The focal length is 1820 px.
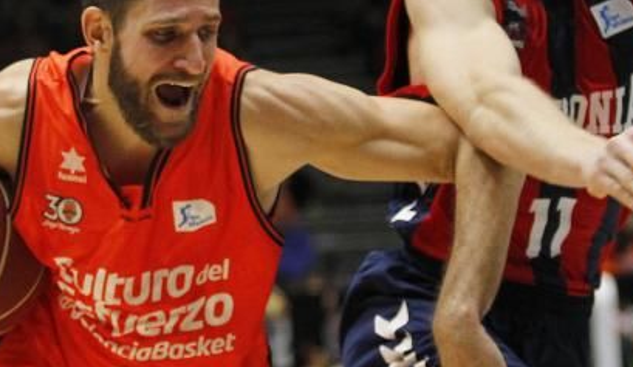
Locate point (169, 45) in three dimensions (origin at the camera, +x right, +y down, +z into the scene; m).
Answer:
(-0.32, -0.30, 3.98)

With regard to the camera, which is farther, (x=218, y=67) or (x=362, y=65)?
(x=362, y=65)

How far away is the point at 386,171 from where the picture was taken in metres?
3.97

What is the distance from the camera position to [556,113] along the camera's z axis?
3.52 metres

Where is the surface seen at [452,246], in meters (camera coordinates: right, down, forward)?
(0.28, 0.13, 3.82)

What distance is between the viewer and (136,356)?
410 cm

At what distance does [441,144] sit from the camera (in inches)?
154

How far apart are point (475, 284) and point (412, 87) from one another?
2.47ft

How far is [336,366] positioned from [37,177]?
738 cm

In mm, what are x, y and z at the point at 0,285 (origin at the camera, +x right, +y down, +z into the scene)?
(-709, 230, 4064)

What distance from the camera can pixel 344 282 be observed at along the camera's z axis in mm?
13821

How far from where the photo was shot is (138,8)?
401 centimetres

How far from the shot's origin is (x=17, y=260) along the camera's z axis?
4096 millimetres

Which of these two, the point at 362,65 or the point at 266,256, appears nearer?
the point at 266,256

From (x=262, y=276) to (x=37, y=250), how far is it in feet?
1.69

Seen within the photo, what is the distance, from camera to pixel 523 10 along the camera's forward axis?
416 centimetres

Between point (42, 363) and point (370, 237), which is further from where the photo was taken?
point (370, 237)

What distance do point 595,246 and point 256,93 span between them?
0.92 meters

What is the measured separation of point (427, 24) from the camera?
404 cm

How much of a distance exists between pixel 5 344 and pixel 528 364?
1237 millimetres

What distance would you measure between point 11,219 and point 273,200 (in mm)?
597
